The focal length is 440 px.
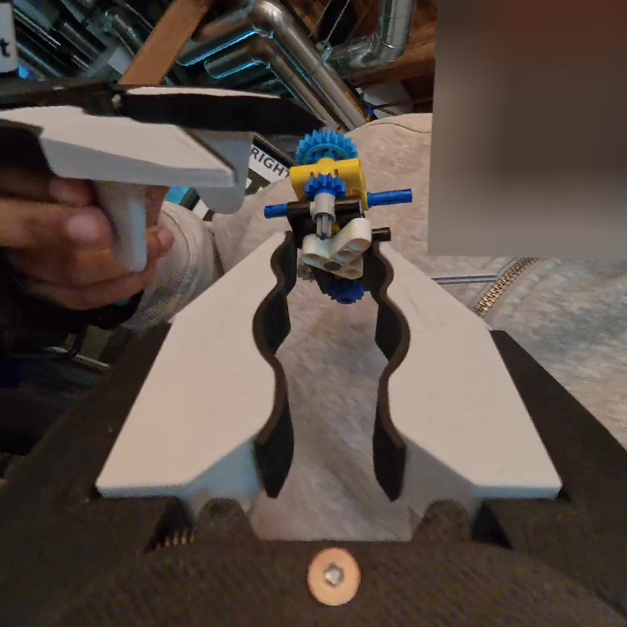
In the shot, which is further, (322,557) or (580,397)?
(580,397)

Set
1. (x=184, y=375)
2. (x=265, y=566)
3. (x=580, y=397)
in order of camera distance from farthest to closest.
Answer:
(x=580, y=397), (x=184, y=375), (x=265, y=566)

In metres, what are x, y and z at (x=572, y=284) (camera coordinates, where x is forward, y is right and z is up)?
(0.179, 0.112, 0.013)

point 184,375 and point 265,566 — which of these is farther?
point 184,375

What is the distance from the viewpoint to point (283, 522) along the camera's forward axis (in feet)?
0.713

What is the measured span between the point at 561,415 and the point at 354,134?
0.331 metres

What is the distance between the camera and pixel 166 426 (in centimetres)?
7.5

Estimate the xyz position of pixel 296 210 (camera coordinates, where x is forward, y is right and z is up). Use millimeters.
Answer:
(139, -5, 34)

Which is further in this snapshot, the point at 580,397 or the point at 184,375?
the point at 580,397

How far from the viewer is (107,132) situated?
13.8cm

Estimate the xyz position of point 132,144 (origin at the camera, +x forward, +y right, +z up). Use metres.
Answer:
(0.135, -0.055, 0.053)

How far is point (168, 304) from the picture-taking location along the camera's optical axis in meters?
0.327

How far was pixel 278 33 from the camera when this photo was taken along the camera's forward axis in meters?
2.424

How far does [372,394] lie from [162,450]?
0.148 metres

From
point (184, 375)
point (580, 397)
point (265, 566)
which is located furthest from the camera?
point (580, 397)

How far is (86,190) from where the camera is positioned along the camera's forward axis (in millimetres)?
166

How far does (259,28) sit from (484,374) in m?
2.928

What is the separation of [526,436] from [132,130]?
0.453 ft

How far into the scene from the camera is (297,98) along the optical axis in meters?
2.996

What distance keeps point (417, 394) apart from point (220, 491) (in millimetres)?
36

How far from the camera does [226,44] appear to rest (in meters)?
2.744

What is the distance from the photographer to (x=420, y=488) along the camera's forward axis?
0.239ft

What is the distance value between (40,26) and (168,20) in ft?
8.233
